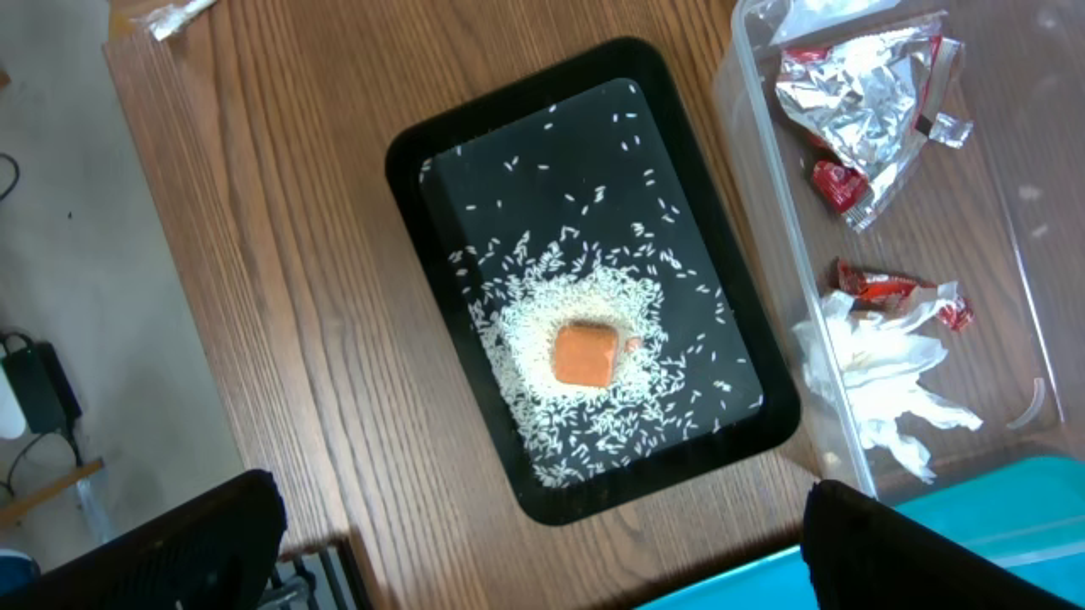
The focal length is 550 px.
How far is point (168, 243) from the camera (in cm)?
40.4
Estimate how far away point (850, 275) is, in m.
0.355
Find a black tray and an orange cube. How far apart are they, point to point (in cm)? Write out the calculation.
Black tray: pixel (628, 58), depth ≈ 36.6 cm
Orange cube: pixel (585, 346), depth ≈ 35.5 cm
Difference in the image plane ≈ 19.3 cm
Depth difference = 36.6 - 35.5 = 1.1 cm
Total distance = sqrt(difference in the image plane^2 + depth difference^2) = sqrt(19.3^2 + 1.1^2) = 19.3 cm
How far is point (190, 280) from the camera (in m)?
0.404
